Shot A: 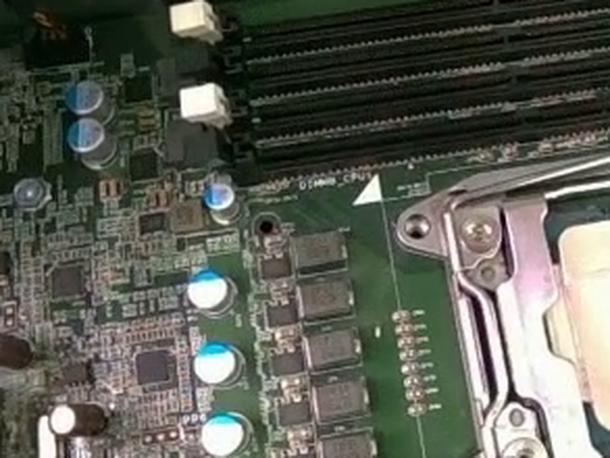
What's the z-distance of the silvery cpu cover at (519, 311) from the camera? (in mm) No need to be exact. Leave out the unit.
166

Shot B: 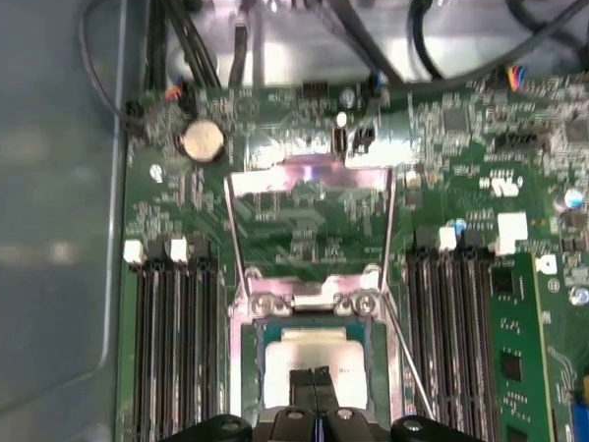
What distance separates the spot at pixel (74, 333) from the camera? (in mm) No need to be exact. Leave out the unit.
149

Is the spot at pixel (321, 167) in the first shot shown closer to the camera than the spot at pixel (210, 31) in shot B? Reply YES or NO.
YES

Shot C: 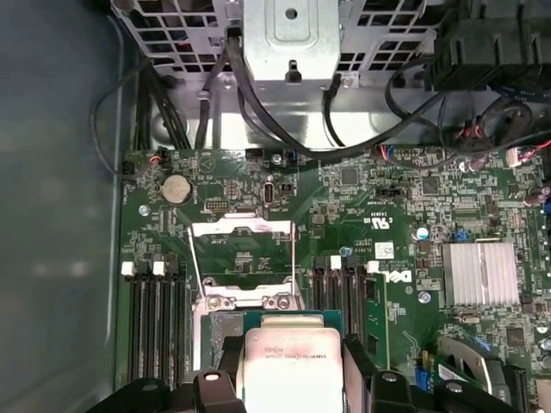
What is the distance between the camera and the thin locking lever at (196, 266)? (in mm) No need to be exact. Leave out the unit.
229

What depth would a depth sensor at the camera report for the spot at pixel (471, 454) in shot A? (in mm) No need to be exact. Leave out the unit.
165

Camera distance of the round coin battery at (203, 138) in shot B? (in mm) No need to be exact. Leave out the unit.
187

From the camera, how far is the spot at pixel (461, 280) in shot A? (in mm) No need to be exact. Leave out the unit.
170

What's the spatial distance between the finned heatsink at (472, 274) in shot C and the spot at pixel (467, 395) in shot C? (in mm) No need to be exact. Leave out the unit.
149

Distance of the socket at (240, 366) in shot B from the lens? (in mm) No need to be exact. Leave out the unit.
173

